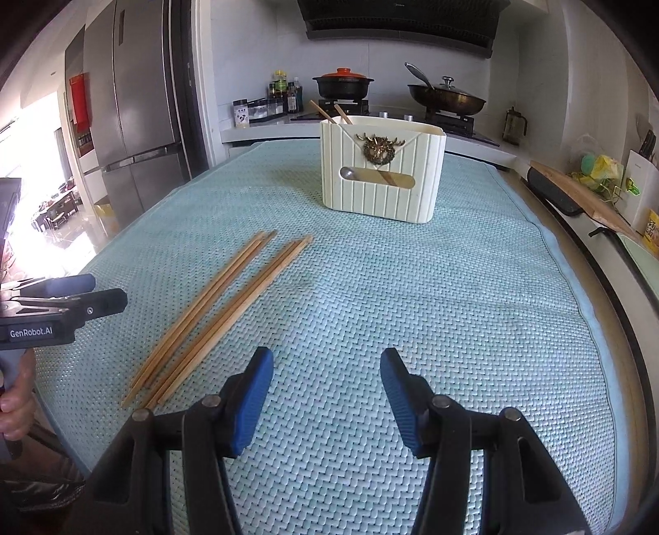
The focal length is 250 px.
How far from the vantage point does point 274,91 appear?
3.075 feet

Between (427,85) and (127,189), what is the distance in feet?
4.858

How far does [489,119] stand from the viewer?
862mm

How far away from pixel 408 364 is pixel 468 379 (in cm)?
5.0

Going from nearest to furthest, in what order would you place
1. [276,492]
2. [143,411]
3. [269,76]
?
[143,411] → [276,492] → [269,76]

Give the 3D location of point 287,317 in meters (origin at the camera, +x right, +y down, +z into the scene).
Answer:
(-0.031, 0.027, 0.206)

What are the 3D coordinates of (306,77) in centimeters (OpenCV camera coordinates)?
(-9.7, -106.4, 97.8)

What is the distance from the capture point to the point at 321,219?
0.329 meters

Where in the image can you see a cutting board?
(577, 197)

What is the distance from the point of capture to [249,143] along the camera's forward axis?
78.2cm

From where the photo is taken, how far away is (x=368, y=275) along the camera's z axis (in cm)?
24.7

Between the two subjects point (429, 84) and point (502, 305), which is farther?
point (429, 84)

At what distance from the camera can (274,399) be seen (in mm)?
156

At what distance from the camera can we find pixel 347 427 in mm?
142

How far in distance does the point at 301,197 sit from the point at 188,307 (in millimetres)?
245

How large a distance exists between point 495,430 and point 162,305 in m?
0.279

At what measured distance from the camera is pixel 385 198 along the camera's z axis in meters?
0.307

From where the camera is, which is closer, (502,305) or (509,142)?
(502,305)
